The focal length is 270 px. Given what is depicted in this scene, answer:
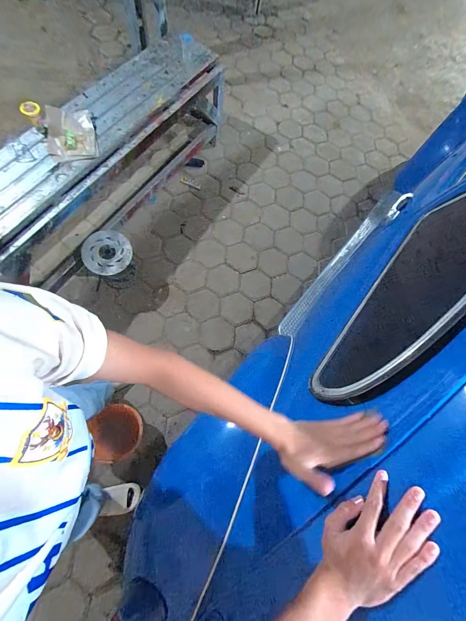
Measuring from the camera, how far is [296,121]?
2180mm

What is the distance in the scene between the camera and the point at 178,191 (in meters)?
1.85

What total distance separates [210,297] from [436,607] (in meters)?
1.47

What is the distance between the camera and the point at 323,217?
1852 millimetres

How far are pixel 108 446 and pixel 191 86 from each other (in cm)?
194.9

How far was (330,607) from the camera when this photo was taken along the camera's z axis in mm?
329

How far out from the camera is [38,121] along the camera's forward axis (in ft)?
4.38

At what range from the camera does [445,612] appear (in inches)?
12.64

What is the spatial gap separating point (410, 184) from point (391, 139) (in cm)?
80.9

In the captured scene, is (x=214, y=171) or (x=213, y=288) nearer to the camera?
(x=213, y=288)

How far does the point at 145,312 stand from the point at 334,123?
2160mm

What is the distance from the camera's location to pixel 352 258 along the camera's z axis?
1.44m

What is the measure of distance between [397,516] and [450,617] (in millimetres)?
109

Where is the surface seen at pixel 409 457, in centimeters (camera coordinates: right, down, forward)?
(24.3, 20.3, 37.2)

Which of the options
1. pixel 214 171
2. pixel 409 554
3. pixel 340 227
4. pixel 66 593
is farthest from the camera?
pixel 214 171

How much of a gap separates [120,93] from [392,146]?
2.00 metres

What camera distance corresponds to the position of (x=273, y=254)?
176.4cm

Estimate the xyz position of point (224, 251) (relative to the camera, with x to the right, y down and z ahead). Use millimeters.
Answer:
(-58, -381, 1752)

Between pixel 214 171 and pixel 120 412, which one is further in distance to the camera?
pixel 214 171

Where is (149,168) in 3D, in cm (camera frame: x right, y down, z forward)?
(-59.0, -100.0, 190.3)

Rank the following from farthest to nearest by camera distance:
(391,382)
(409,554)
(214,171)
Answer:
(214,171), (391,382), (409,554)

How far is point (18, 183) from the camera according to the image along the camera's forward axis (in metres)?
1.23

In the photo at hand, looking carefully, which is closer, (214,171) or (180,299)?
(180,299)
